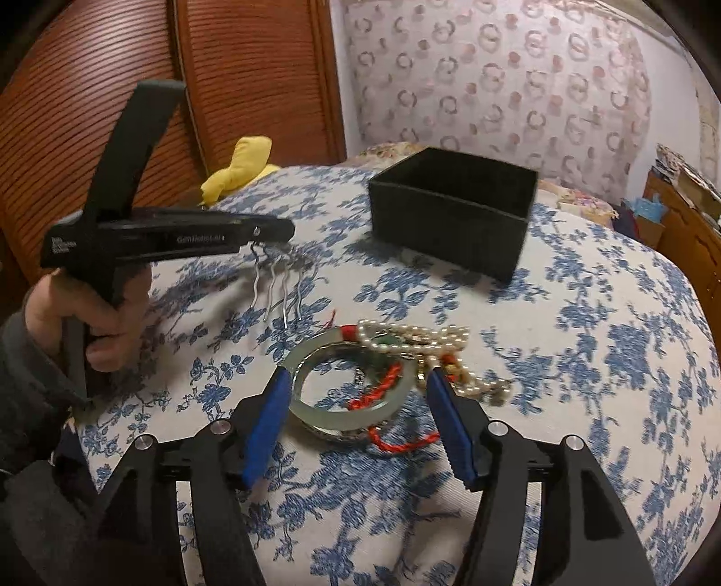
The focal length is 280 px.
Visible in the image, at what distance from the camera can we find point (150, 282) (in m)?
0.145

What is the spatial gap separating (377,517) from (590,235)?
337 millimetres

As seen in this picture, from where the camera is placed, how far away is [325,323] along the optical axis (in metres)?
0.186

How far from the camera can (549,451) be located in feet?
0.213

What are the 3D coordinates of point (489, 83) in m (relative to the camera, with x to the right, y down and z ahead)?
(0.894, -1.512, 1.301)

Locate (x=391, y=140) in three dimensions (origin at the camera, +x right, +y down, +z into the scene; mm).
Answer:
(269, -1338, 1993)

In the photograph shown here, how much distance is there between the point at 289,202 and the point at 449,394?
314 millimetres

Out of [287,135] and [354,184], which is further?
[287,135]

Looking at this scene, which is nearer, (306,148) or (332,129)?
(306,148)

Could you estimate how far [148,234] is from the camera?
0.101m

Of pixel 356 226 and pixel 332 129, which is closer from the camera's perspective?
pixel 356 226

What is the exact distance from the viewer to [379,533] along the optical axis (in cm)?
9.3

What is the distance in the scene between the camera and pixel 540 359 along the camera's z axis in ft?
0.472

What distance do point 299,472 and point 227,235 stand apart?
130 millimetres

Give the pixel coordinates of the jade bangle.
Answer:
(347, 388)

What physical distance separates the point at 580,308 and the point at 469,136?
2.043m

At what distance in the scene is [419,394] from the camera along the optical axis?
0.143 metres

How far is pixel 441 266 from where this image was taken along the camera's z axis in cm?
21.3
